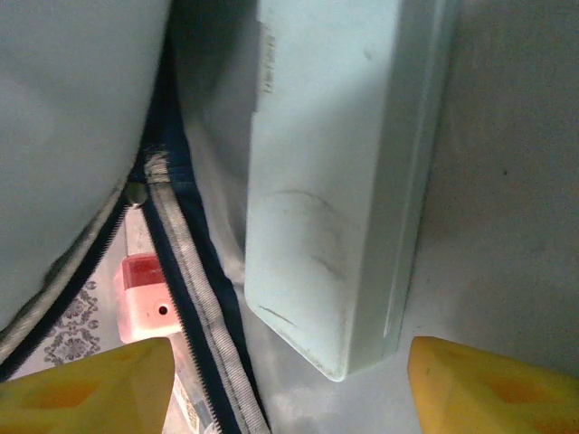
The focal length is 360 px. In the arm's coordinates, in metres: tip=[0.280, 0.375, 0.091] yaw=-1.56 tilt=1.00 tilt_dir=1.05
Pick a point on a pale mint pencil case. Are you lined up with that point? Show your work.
Pale mint pencil case: pixel (344, 181)
Going straight down, the gripper lands at: (329, 344)
Error right in the image ~ 0.009 m
Error up in the image ~ 0.045 m
Image right, in the arm's axes = (cos(yaw), sin(yaw)) = (cos(-1.56), sin(-1.56)) = (0.011, -1.000)
Image up, in the arm's axes = (-sin(yaw), cos(yaw)) = (1.000, 0.011)
Move = error right * image right + error up * image up = 0.009 * (0.011, -1.000) + 0.045 * (1.000, 0.011) = (0.045, -0.009) m
New position = tip + move = (0.280, 0.375) + (0.045, -0.009) = (0.325, 0.366) m
Length of the move = sqrt(0.045**2 + (-0.009)**2) = 0.046 m
Lined up (within 0.02 m)? 0.046 >= 0.02, so no
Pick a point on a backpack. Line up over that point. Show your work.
Backpack: pixel (204, 299)
Going straight down, the gripper lands at: (329, 344)
Error right in the image ~ -0.077 m
Error up in the image ~ -0.001 m
Image right, in the arm's axes = (cos(yaw), sin(yaw)) = (cos(-1.56), sin(-1.56)) = (0.011, -1.000)
Image up, in the arm's axes = (-sin(yaw), cos(yaw)) = (1.000, 0.011)
Move = error right * image right + error up * image up = -0.077 * (0.011, -1.000) + (-0.001) * (1.000, 0.011) = (-0.002, 0.077) m
New position = tip + move = (0.280, 0.375) + (-0.002, 0.077) = (0.278, 0.452) m
Length of the move = sqrt((-0.002)**2 + 0.077**2) = 0.077 m
Lined up before the move (within 0.02 m)? 0.077 >= 0.02, so no
